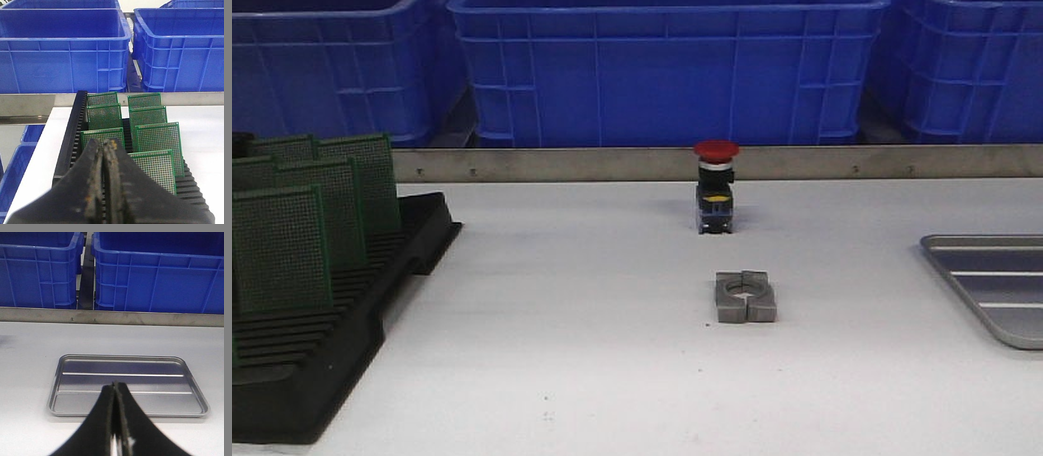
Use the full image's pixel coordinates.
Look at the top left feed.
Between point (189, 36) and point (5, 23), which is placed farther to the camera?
point (5, 23)

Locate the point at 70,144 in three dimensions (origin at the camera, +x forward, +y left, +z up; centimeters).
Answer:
(28.8, 5.2, -4.0)

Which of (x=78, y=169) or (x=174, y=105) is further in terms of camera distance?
(x=174, y=105)

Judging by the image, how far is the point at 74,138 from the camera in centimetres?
29.9

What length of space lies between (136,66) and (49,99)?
327 mm

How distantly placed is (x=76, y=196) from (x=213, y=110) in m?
0.584

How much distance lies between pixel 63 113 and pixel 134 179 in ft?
1.639

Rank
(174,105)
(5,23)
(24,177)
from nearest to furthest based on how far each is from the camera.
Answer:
(24,177) < (174,105) < (5,23)

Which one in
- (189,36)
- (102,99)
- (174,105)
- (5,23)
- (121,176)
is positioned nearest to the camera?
(121,176)

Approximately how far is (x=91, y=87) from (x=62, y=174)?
1.216ft

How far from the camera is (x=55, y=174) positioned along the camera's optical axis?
0.777ft

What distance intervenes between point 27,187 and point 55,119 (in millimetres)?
205

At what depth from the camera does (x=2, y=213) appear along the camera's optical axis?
29.07 inches

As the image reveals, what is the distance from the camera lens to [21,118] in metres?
0.623

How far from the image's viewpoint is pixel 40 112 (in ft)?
1.990

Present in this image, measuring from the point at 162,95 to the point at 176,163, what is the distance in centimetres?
29.9

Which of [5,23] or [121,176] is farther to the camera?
[5,23]

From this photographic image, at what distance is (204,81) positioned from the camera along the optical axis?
0.595m

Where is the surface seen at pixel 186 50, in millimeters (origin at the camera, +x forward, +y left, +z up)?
(543, -175, 143)

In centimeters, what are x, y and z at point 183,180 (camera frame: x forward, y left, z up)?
(32.2, -9.6, -9.3)

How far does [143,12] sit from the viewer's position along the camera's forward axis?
0.776 metres

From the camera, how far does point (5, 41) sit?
0.500m

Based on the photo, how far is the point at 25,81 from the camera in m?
0.564
